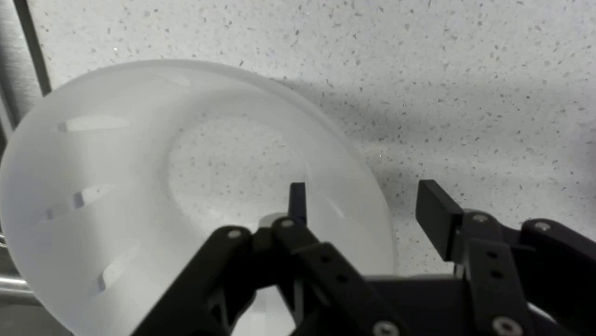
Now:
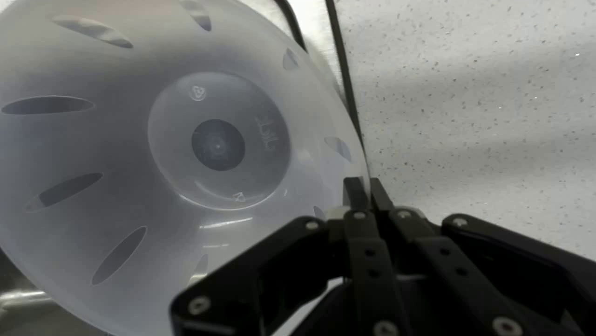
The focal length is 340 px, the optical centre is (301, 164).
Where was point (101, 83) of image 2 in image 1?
out of view
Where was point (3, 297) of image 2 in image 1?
out of view
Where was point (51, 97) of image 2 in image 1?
out of view
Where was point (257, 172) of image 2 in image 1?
out of view
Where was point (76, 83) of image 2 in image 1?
out of view
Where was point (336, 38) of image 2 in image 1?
[26, 34]
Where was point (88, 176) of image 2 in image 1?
out of view
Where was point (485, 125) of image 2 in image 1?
[217, 190]
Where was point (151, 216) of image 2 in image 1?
out of view
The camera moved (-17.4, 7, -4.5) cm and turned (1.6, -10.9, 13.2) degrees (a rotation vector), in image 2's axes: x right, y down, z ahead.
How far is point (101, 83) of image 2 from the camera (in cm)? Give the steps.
Same point in image 1: out of view, so can't triangulate
Depth ≈ 20.3 cm
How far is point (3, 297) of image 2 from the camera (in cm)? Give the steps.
Same point in image 1: out of view, so can't triangulate
Depth ≈ 61.1 cm
